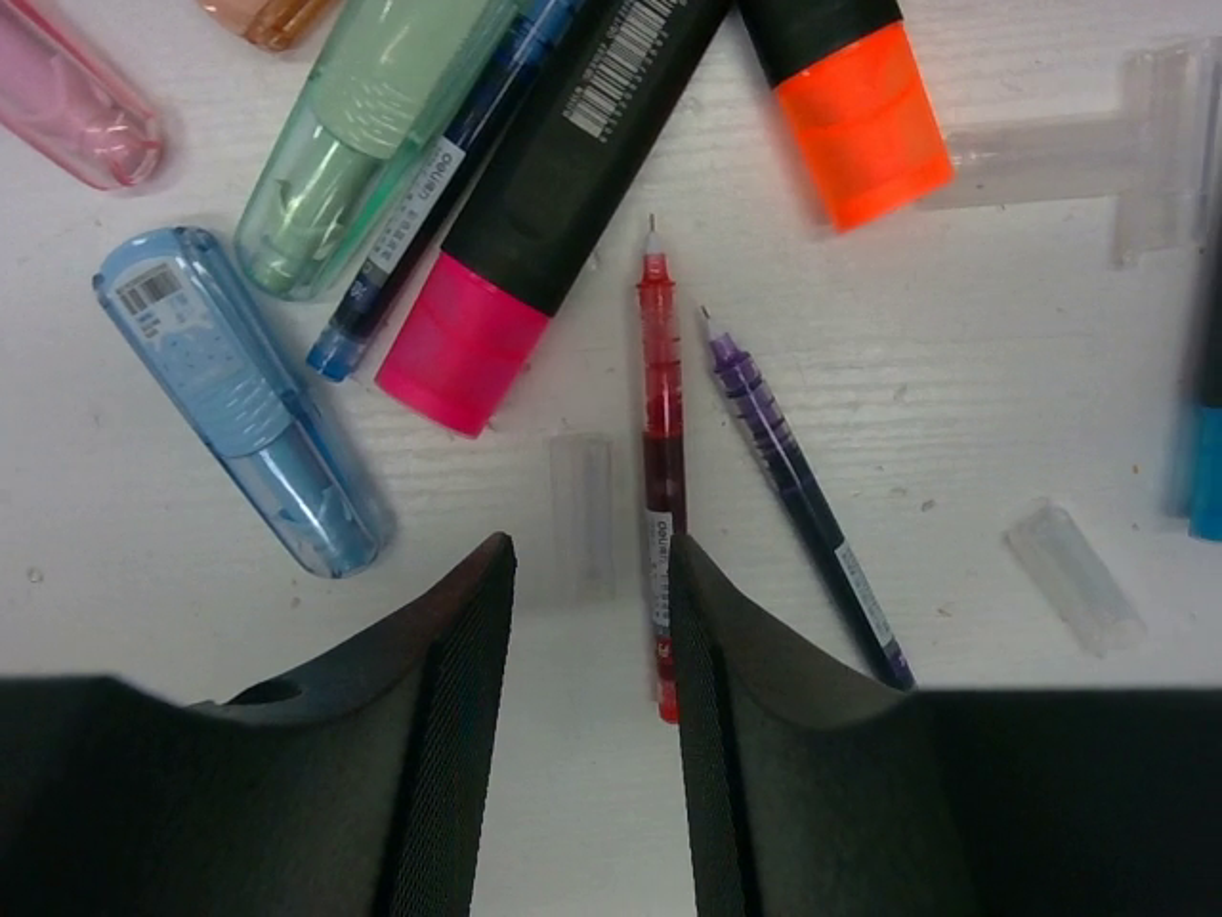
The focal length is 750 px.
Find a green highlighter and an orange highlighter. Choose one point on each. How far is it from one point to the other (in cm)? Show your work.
Green highlighter: at (401, 62), depth ≈ 14.2 cm
Orange highlighter: at (837, 62), depth ≈ 14.0 cm
Gap across the image ≈ 8.3 cm
Depth gap = 14.2 - 14.0 = 0.2 cm
Distance = √(gap across the image² + depth gap²) = √(8.3² + 0.2²) = 8.3 cm
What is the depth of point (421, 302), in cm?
15.4
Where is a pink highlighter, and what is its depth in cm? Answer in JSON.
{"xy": [65, 104], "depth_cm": 14.5}
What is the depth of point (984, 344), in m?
0.171
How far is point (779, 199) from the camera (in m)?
0.162
